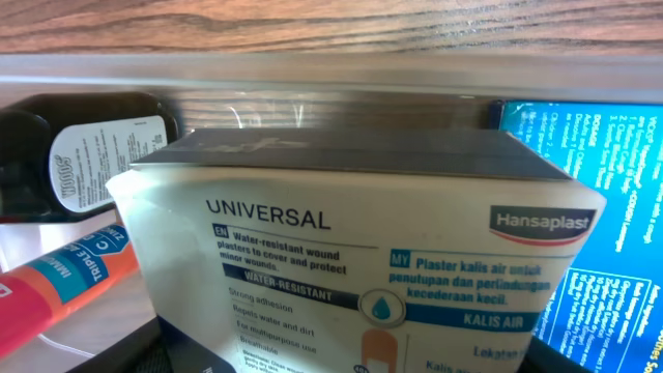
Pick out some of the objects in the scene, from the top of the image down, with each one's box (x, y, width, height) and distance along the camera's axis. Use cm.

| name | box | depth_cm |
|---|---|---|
| clear plastic container | [0, 54, 663, 318] | 16.6 |
| dark medicine bottle | [0, 92, 178, 131] | 12.5 |
| orange tube | [0, 224, 138, 134] | 12.5 |

